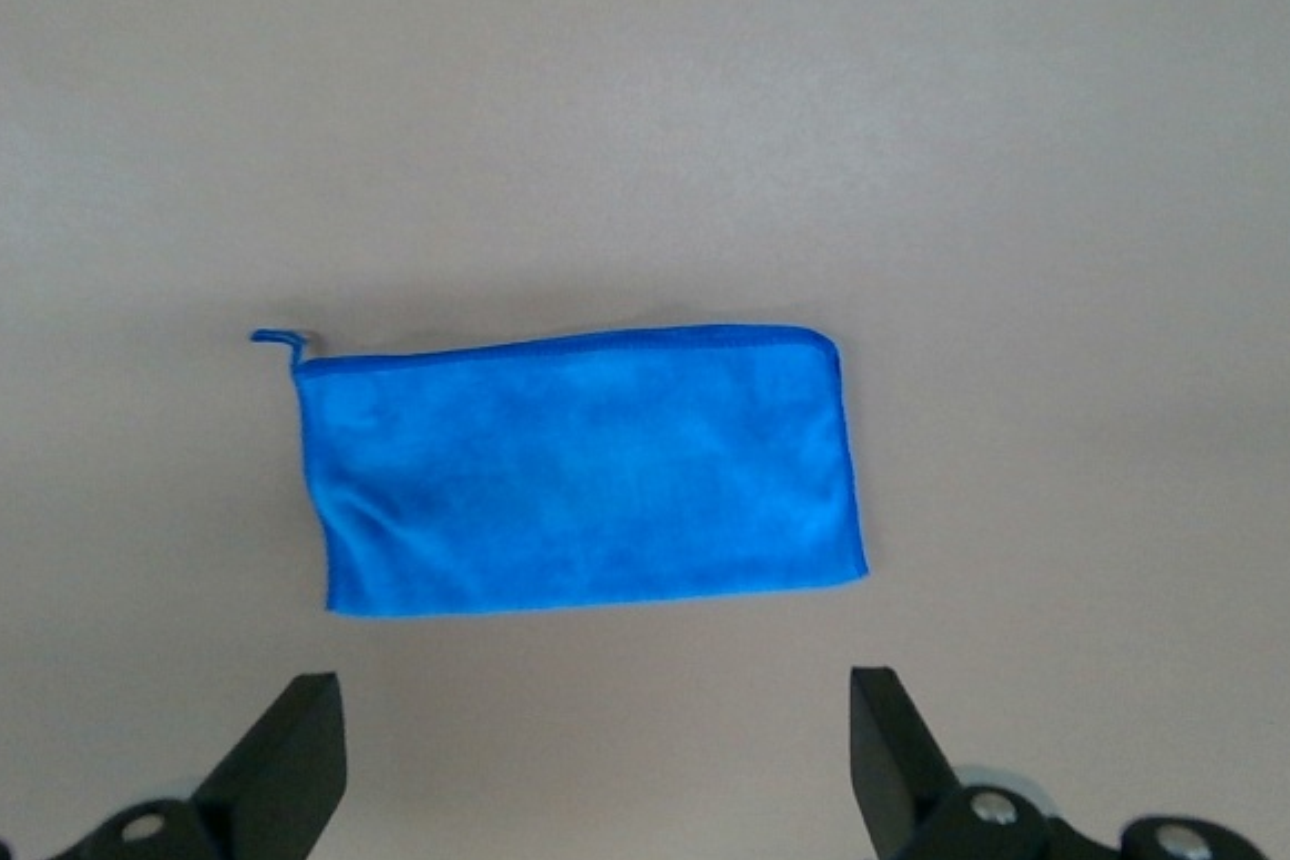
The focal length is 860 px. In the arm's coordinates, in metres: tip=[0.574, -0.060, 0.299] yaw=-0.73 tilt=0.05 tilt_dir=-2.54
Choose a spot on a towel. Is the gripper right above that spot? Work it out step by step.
Towel: at (582, 476)
Where the gripper would land: (634, 394)
Error right in the picture ≈ -0.028 m
Error up in the picture ≈ -0.045 m
Picture right, in the arm's axes = (cos(yaw), sin(yaw)) = (cos(-0.73), sin(-0.73)) = (0.745, -0.667)
Picture up, in the arm's axes = (-sin(yaw), cos(yaw)) = (0.667, 0.745)
Move = error right * picture right + error up * picture up = -0.028 * (0.745, -0.667) + (-0.045) * (0.667, 0.745) = (-0.051, -0.015) m
Goal = tip + move = (0.574, -0.060) + (-0.051, -0.015) = (0.523, -0.075) m
Length of the move = sqrt((-0.051)^2 + (-0.015)^2) = 0.053 m
Lined up (within 0.02 m)? 0.053 >= 0.02, so no
